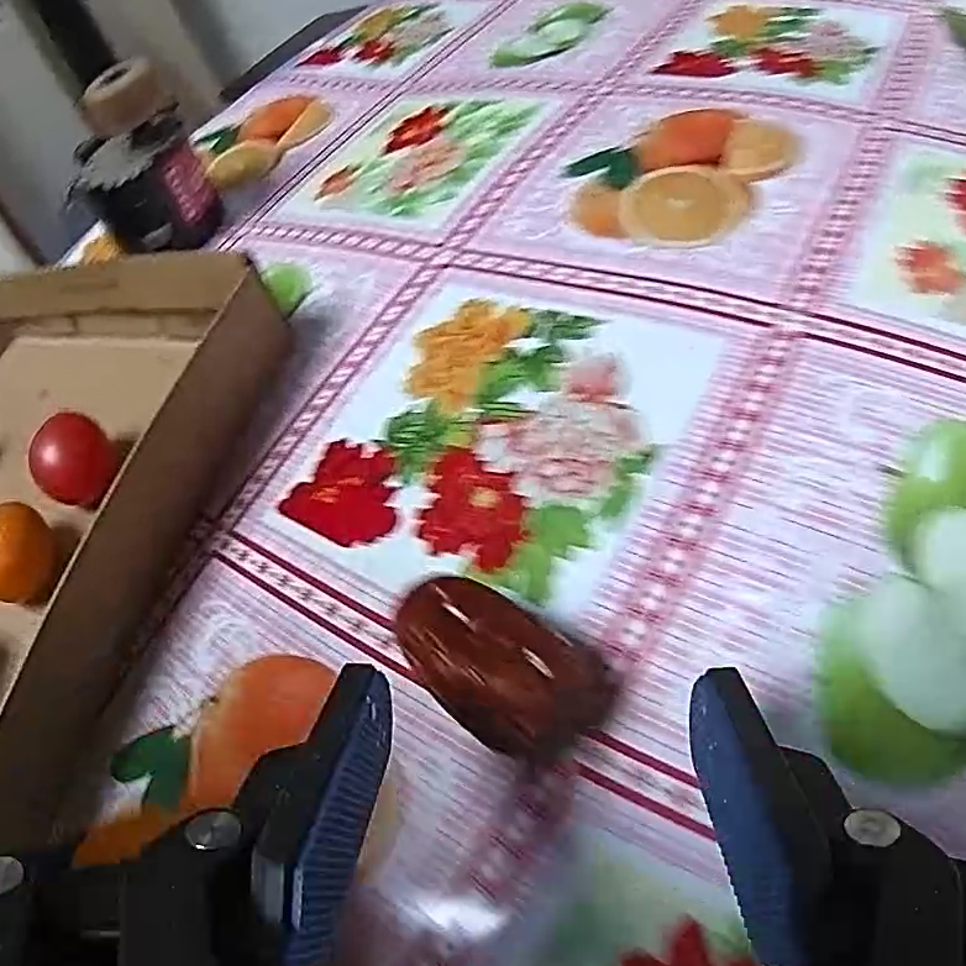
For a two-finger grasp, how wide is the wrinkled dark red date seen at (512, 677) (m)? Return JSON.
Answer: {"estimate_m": 0.026}
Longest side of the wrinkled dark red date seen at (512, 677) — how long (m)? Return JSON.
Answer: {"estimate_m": 0.045}
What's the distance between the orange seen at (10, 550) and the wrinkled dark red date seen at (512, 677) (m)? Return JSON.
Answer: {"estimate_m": 0.165}
